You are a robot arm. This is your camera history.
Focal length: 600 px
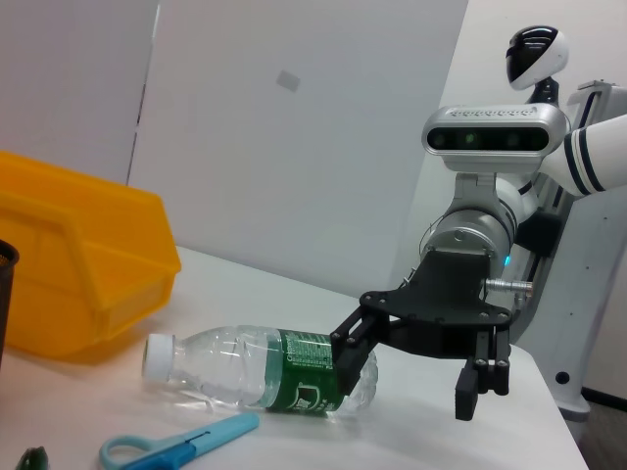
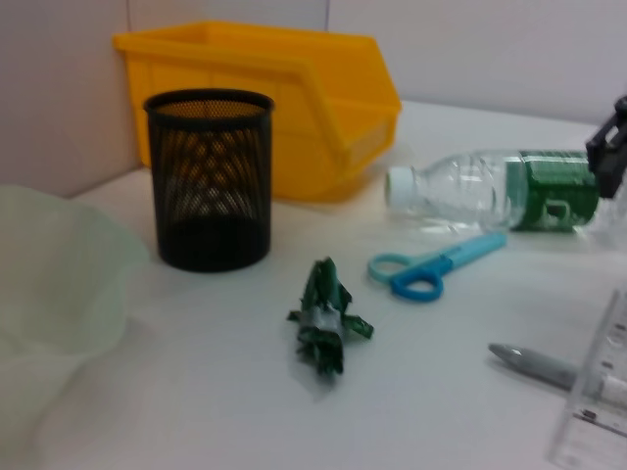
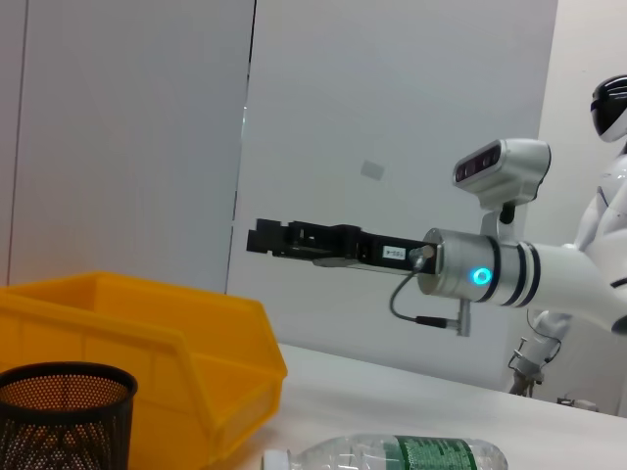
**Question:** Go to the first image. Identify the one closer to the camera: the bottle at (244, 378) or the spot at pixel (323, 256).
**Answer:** The bottle at (244, 378)

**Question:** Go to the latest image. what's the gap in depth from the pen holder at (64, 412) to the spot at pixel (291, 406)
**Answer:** Roughly 31.3 centimeters

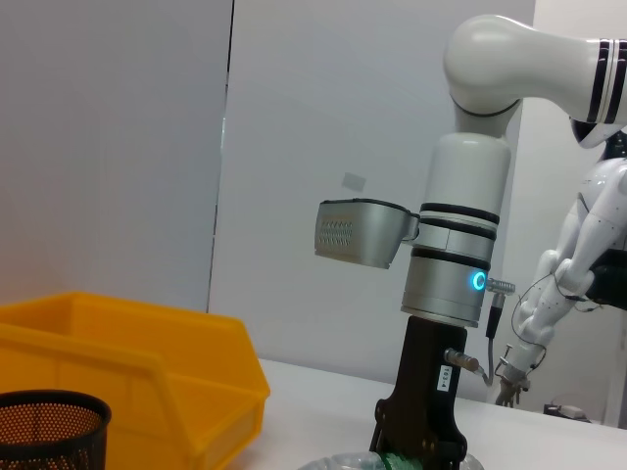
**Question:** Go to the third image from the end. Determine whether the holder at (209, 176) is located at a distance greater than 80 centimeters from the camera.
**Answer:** No

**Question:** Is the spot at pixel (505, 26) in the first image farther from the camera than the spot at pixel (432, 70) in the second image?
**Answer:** Yes

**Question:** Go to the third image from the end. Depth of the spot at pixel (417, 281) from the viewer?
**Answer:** Roughly 37.4 centimeters

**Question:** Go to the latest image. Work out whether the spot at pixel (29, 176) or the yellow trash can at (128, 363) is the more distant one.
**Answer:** The spot at pixel (29, 176)

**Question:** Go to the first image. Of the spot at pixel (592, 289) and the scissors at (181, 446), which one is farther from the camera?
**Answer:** The spot at pixel (592, 289)

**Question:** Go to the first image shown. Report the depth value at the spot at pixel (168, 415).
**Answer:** Roughly 41.1 centimeters

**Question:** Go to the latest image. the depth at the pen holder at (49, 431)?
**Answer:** Roughly 36.3 centimeters

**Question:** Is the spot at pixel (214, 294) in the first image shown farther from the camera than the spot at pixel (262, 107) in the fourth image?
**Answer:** No

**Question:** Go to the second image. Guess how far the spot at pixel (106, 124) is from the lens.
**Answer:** Roughly 51.3 centimeters

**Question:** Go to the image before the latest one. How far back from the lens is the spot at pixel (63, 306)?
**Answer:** Roughly 45.5 centimeters

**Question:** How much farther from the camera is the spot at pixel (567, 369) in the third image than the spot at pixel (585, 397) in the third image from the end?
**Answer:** 218.0 centimeters

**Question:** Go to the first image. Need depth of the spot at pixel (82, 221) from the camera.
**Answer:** Roughly 55.2 centimeters

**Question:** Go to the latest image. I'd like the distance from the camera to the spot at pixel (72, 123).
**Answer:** Roughly 56.4 centimeters

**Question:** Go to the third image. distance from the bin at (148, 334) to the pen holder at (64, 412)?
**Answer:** Roughly 12.0 centimeters

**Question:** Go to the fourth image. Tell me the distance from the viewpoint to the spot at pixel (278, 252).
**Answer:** Roughly 84.2 centimeters

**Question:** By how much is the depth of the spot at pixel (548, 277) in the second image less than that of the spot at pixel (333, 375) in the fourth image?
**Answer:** 40.2 centimeters

